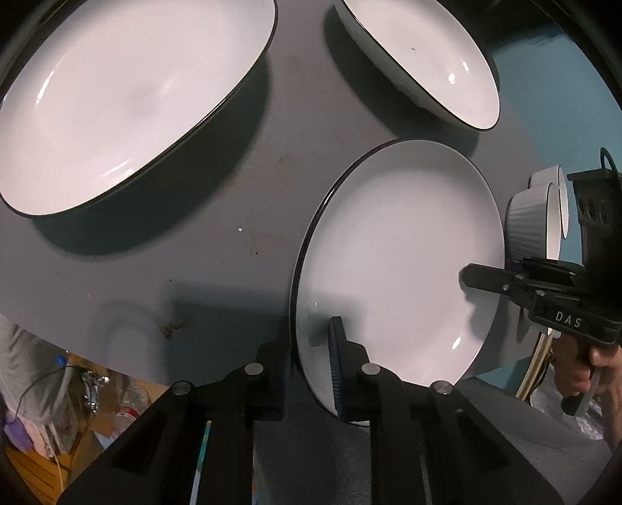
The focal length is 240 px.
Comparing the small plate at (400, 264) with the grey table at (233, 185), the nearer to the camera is the grey table.
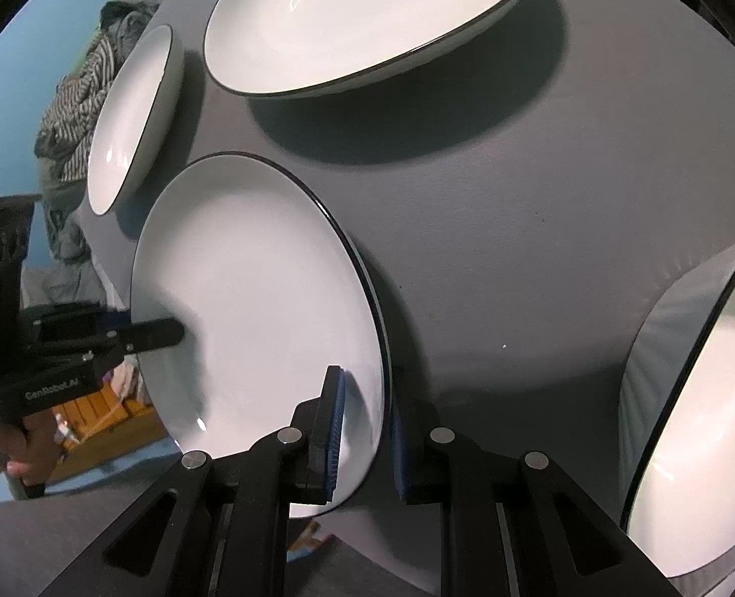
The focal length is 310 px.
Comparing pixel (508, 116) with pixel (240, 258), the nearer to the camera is pixel (508, 116).
